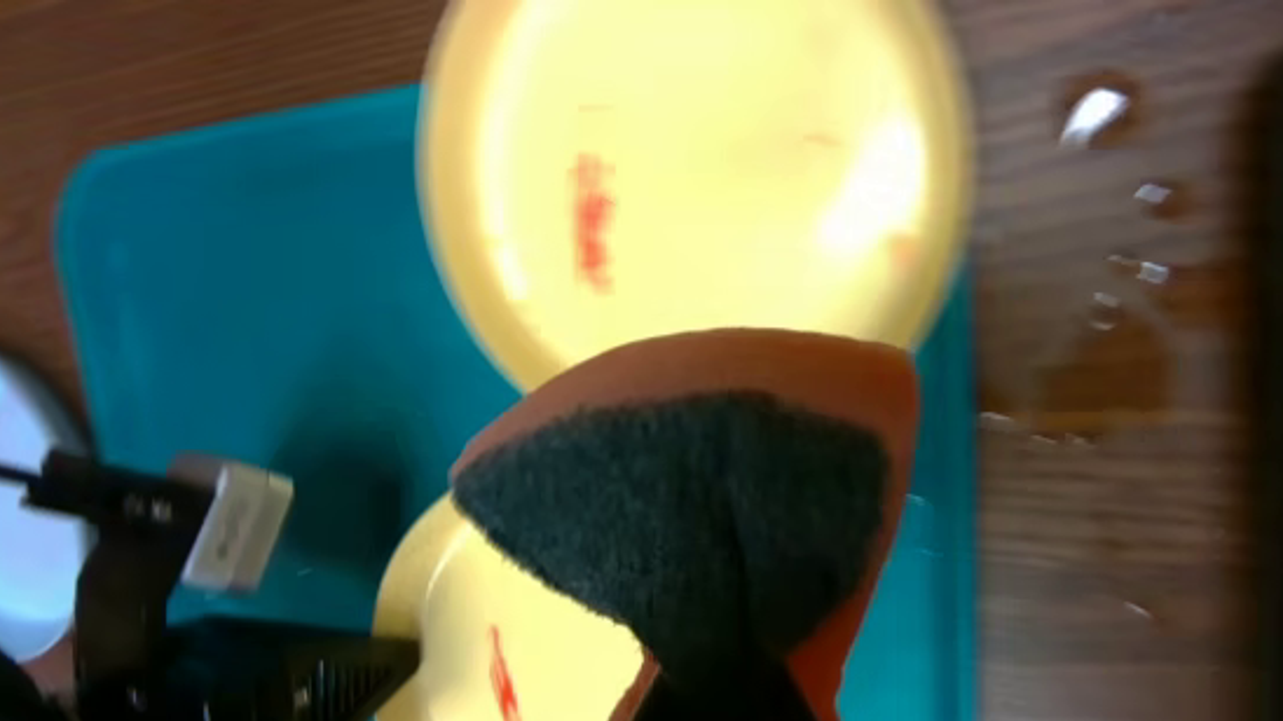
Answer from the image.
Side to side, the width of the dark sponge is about 1.4 inches.
